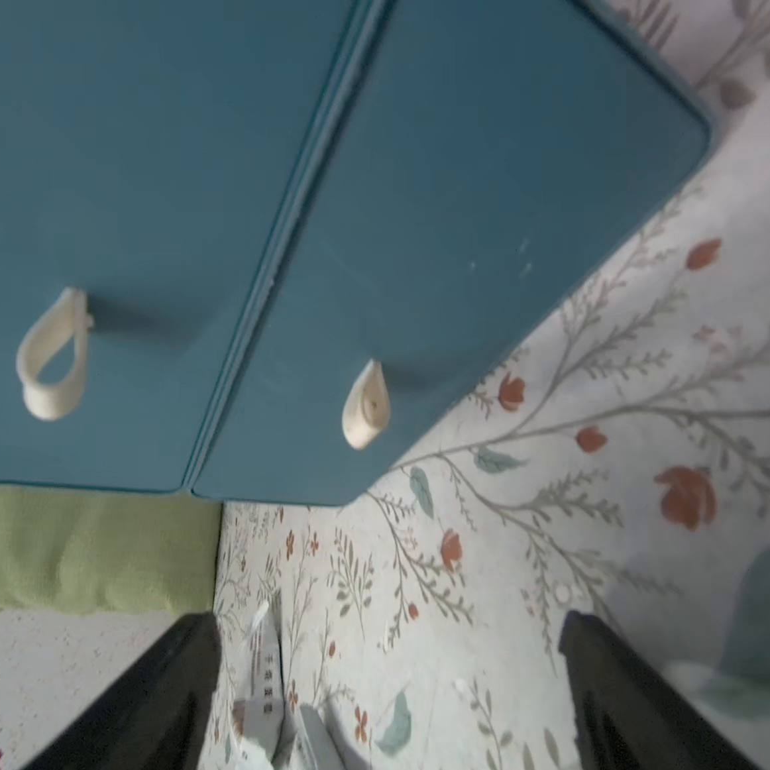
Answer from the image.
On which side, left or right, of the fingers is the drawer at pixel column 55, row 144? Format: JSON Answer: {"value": "left"}
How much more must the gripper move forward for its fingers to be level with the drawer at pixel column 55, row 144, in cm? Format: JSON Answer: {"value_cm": 2.0}
